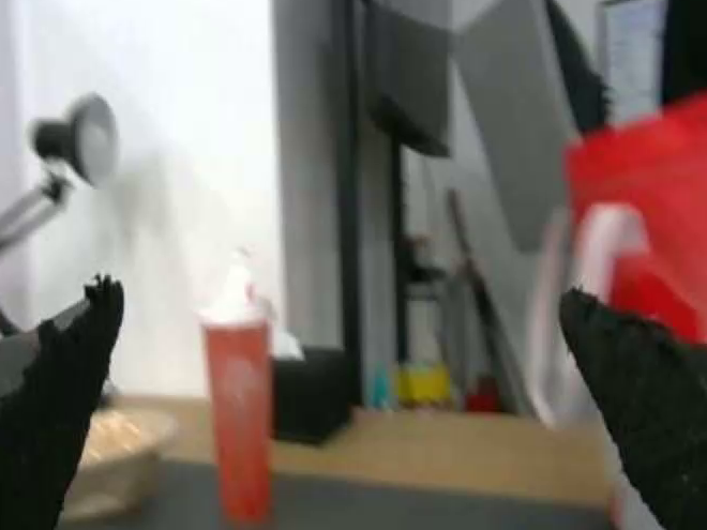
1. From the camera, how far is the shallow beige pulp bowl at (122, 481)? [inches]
About 23.9 inches
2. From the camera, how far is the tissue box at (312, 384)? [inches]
About 30.8 inches
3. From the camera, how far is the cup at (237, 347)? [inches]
About 22.1 inches
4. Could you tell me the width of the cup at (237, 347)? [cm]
About 6.5 centimeters
